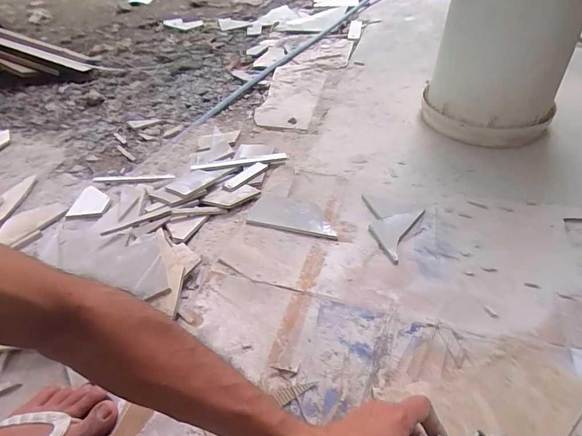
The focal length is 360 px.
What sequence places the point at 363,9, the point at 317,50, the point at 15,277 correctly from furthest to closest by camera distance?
the point at 363,9 → the point at 317,50 → the point at 15,277

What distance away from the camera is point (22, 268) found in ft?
0.872

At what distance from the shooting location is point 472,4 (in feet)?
2.637

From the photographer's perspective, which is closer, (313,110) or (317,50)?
(313,110)

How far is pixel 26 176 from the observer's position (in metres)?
0.937

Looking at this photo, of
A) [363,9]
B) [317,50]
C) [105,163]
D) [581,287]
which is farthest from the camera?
[363,9]

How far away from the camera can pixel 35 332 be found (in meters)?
0.276

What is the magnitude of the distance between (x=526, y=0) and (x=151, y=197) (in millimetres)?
901

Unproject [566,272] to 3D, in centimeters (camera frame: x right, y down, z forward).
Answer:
(45.8, 9.0, 60.3)

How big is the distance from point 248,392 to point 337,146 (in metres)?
0.744

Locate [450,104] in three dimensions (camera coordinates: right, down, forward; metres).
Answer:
(0.419, -0.300, 0.955)

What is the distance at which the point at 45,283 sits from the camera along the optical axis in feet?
0.899

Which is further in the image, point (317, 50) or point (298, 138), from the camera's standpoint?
point (317, 50)

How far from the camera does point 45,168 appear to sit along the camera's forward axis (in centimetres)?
94.8

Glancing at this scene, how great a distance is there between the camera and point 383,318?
0.556 metres

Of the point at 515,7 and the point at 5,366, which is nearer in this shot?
the point at 5,366

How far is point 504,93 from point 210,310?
836 millimetres

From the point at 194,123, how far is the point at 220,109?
94mm

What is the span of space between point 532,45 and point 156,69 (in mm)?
1269

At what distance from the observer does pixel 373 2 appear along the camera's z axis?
2140mm

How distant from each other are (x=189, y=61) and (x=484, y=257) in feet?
4.522

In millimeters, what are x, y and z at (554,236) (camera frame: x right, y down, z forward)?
(482, 33, 664)

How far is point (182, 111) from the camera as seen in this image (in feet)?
4.022
